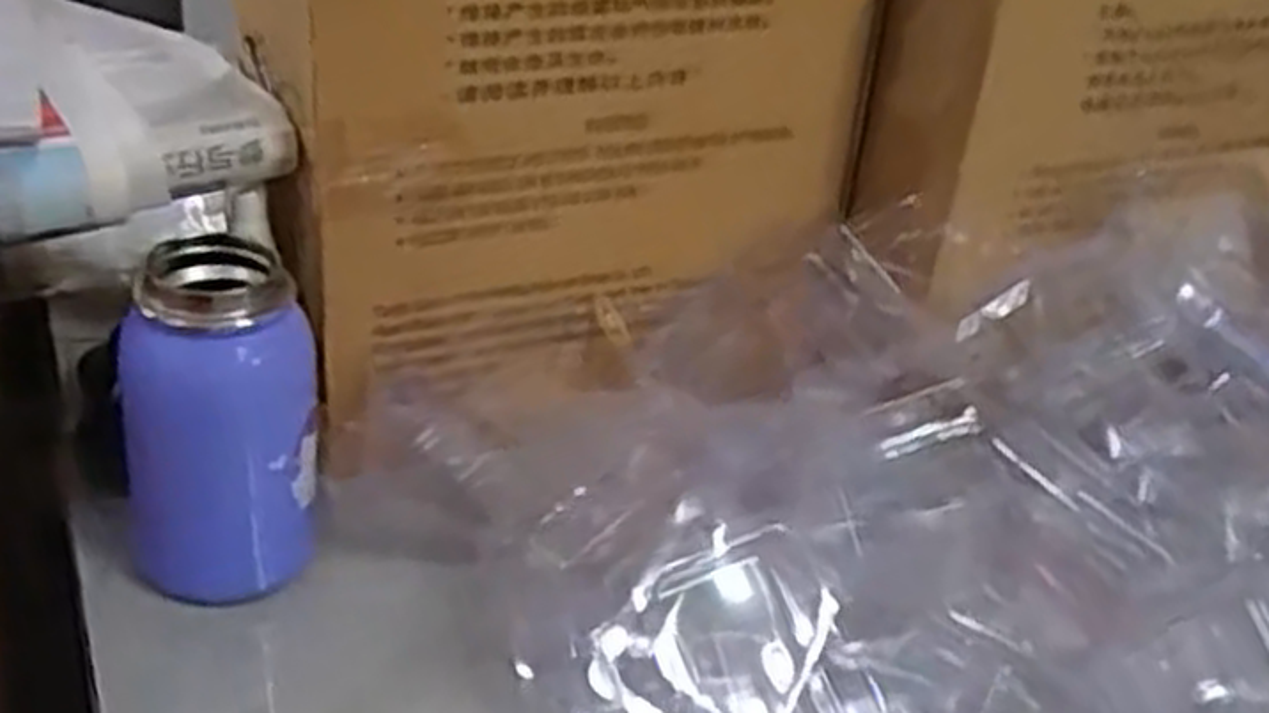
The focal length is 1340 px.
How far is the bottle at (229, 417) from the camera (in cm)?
55.1
